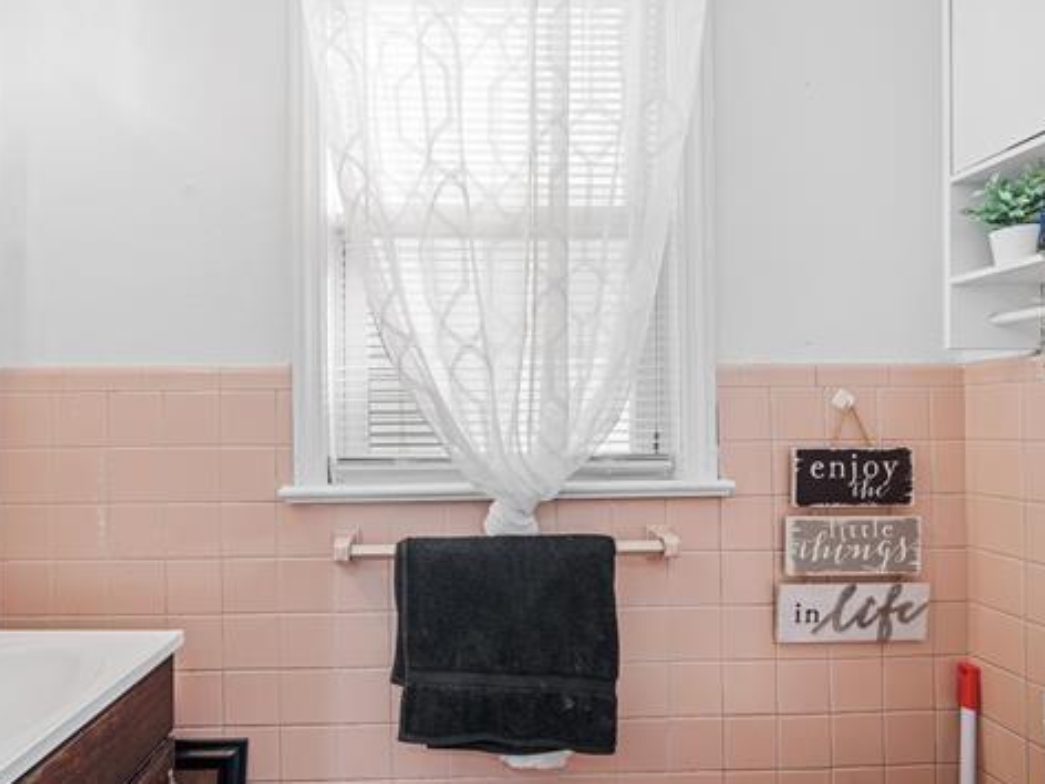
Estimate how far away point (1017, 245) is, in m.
1.165
